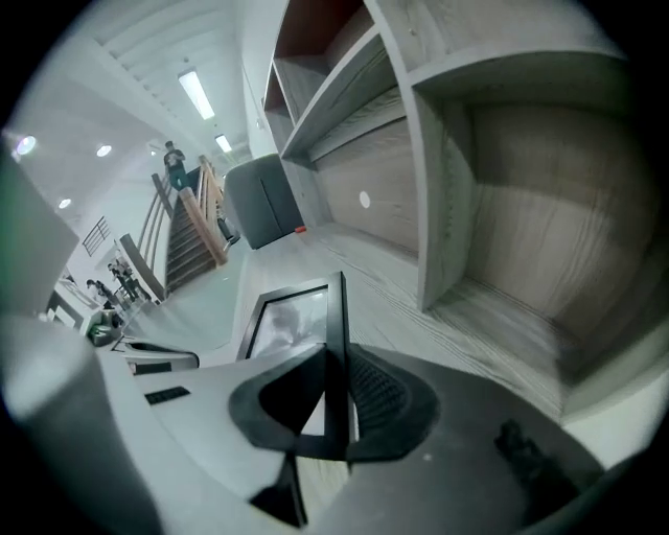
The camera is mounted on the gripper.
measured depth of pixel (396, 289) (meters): 0.273
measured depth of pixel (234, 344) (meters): 0.263
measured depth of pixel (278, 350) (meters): 0.130
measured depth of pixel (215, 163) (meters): 2.894
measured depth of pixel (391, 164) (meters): 0.286
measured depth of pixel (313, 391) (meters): 0.084
